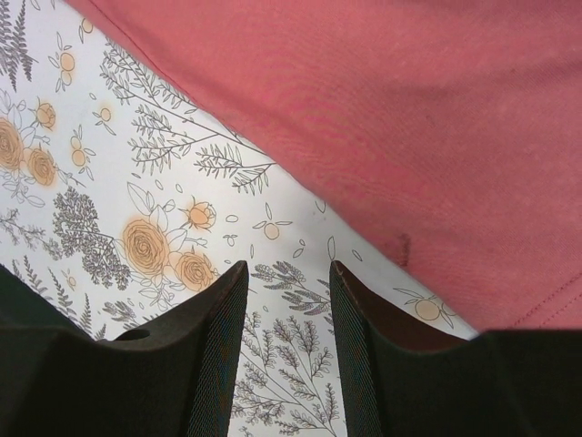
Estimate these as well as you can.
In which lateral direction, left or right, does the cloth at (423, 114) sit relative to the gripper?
Right.
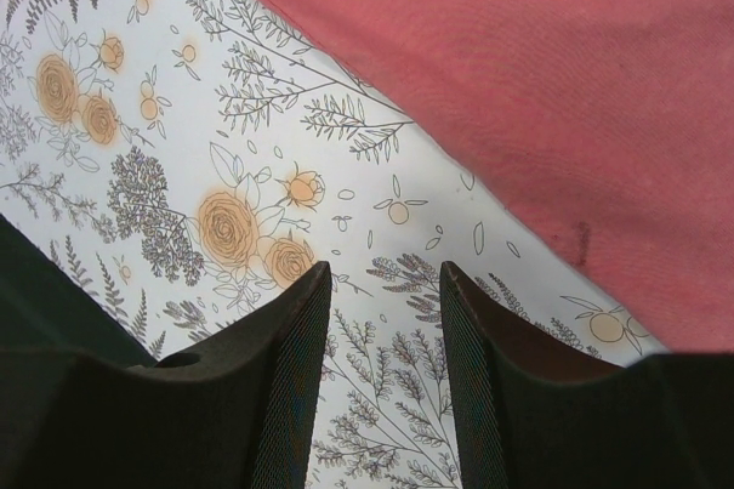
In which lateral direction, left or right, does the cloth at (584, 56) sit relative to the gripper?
Right.
